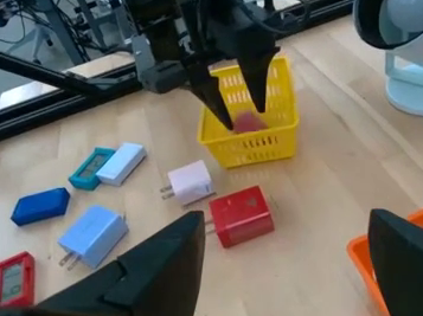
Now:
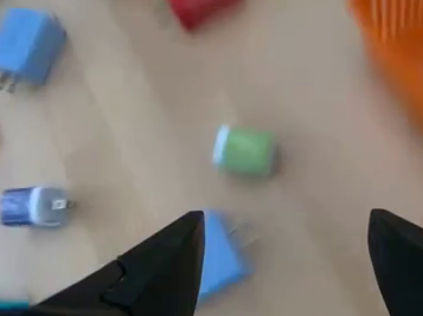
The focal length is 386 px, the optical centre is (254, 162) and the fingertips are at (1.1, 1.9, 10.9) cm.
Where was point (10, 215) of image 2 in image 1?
out of view
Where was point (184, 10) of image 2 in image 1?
[224, 230]
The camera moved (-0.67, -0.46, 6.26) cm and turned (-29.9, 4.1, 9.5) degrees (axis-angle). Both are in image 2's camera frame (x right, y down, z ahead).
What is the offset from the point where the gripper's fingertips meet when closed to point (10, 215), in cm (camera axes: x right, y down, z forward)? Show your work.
Same point in image 1: out of view, so can't triangulate
Depth by eye ≈ 27.5 cm
Right of the camera ≈ -17.6 cm
Down from the camera ≈ 3.9 cm
From the fingertips = (right, down, depth) - fingertips = (-17.6, 3.9, 27.5) - (1.1, 1.9, 10.9) = (-18.7, 2.0, 16.6) cm
If I closed now, would that point be between the fingertips? no
